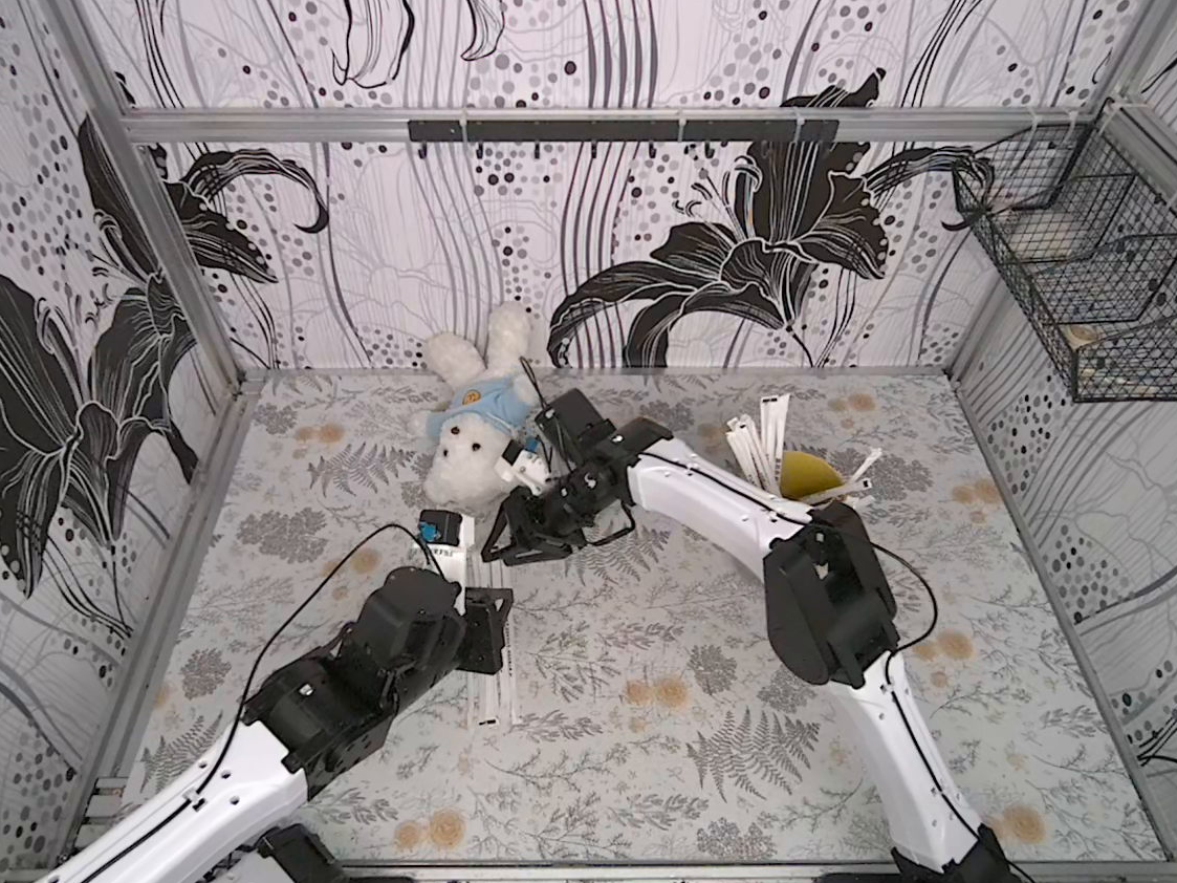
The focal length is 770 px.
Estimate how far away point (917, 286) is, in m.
1.167
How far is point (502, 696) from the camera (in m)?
0.896
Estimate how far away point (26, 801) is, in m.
0.816
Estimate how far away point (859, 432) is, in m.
1.168
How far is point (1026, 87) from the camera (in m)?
0.928
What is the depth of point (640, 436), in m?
0.768
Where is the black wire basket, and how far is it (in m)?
(1121, 263), 0.910 m
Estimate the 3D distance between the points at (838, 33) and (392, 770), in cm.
98.0
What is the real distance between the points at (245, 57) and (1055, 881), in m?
1.251
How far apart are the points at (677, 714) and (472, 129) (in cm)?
73.5
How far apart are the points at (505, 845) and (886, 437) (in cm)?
78.5
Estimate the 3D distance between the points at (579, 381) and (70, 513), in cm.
71.8
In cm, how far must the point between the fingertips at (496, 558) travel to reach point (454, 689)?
16.1
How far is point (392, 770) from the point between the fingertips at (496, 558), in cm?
26.2
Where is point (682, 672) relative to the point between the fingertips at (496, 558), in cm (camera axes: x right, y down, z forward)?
22.5, 13.5, -1.2
